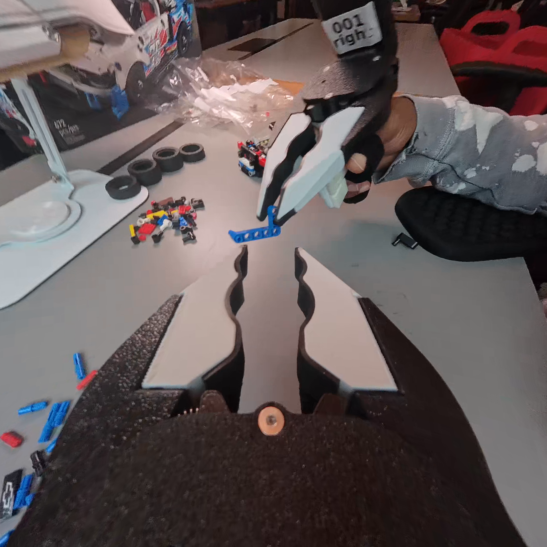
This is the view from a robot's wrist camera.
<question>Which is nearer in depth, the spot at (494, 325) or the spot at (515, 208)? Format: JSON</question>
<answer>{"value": "spot at (494, 325)"}</answer>
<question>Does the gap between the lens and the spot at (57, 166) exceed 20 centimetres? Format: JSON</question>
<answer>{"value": true}</answer>
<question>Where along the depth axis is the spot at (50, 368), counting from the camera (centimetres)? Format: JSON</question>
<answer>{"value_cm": 19.3}</answer>
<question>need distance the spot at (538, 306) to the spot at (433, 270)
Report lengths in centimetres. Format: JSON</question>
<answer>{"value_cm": 9.5}</answer>
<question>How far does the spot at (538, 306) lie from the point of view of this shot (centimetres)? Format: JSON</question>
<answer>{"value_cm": 22.4}</answer>
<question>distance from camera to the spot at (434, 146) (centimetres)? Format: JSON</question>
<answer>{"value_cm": 22.8}</answer>
